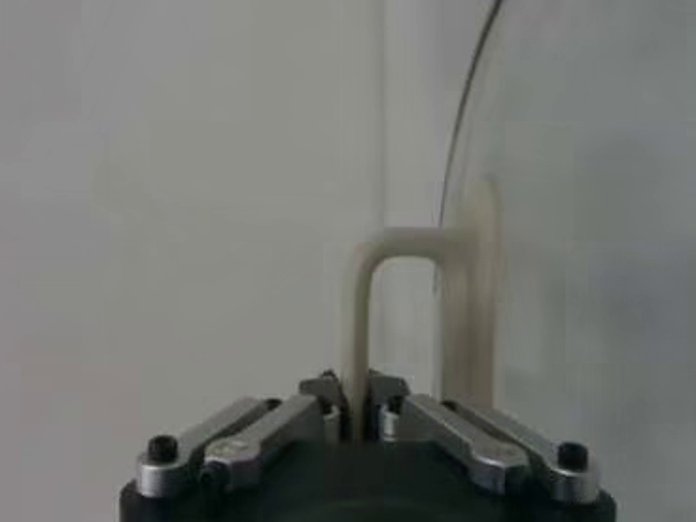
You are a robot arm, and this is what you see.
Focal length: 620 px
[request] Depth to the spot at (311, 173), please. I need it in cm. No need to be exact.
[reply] I'd estimate 57 centimetres.
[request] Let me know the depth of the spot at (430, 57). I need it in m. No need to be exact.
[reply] It's 0.44 metres away.
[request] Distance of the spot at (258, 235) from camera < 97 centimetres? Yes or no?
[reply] Yes.
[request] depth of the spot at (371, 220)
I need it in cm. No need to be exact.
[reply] Somewhere near 58 centimetres.
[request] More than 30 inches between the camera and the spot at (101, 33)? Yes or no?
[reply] No.
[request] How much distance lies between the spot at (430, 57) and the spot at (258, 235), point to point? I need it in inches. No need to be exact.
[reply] About 9 inches apart.
